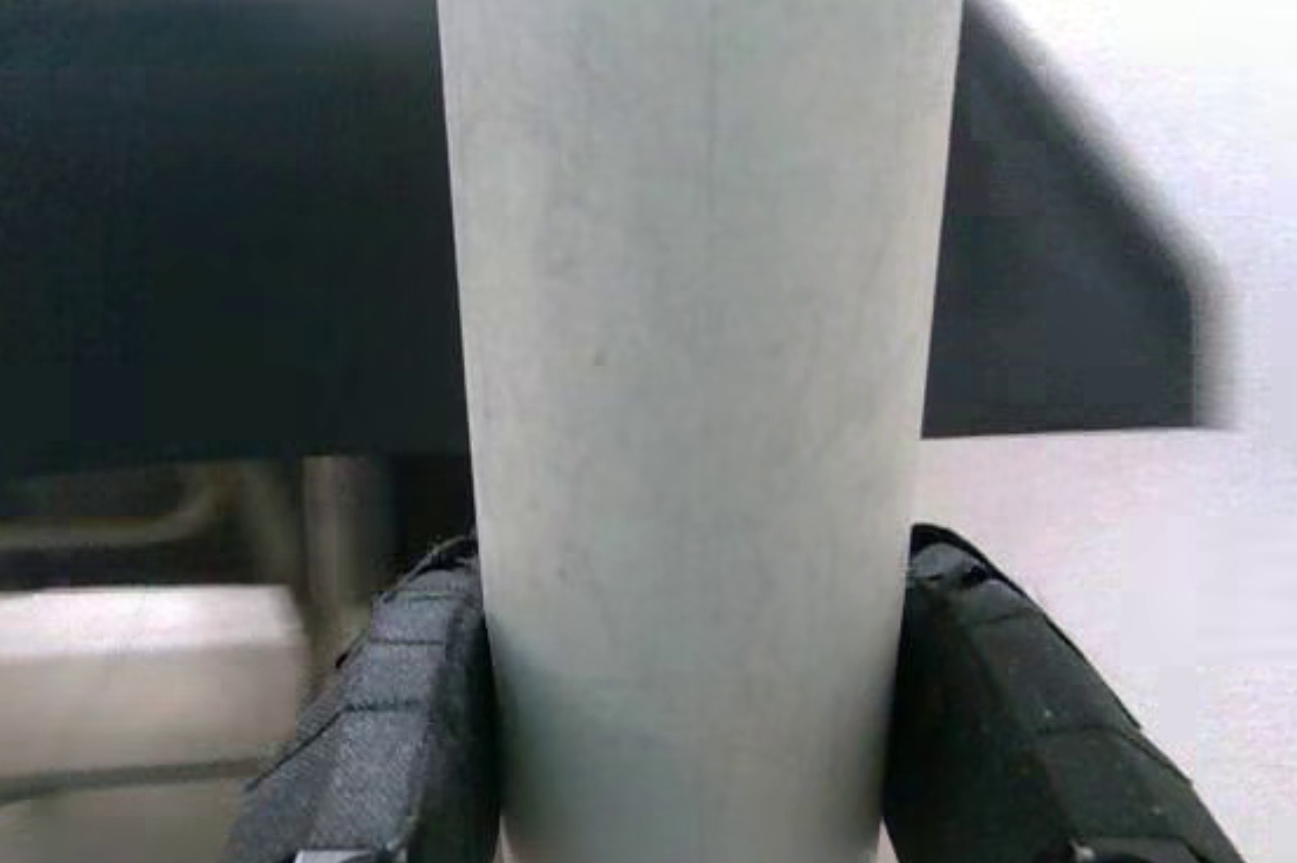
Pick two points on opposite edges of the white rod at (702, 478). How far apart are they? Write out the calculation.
Actual size ~ 3.3 cm
Opposite edges: (477, 478), (911, 478)
Size in the image = 911 - 477 = 434 px
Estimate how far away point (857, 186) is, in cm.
6.1
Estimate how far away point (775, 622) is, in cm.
6.8
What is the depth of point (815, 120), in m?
0.06
